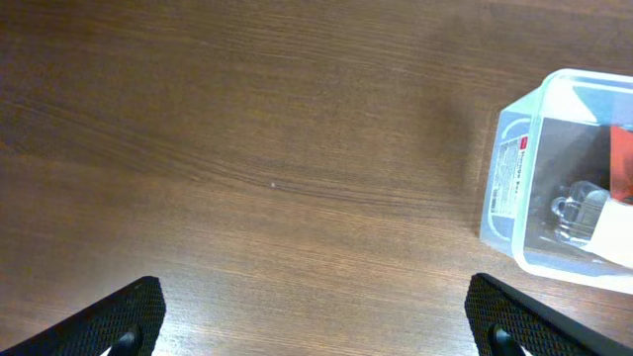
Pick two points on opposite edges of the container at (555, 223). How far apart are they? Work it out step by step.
Physical size ≈ 18.1 cm
Edges: (556, 71), (556, 278)
Apparent size = 278 - 71 = 207 px
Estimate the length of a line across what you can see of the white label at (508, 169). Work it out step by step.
Physical size ≈ 7.5 cm
Edges: (501, 215), (513, 140)
Apparent size = sqrt((513 - 501)^2 + (215 - 140)^2) = 76 px
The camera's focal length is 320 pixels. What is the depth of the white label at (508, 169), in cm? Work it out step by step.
Depth = focal length * physical size / apparent size = 320 * 7.5 / 76 = 31.6 cm
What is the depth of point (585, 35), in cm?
38.2
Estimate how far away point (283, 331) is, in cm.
38.7
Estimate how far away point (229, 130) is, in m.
0.40
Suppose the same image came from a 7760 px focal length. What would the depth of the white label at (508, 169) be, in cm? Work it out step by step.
Depth = focal length * physical size / apparent size = 7760 * 7.5 / 76 = 765.8 cm
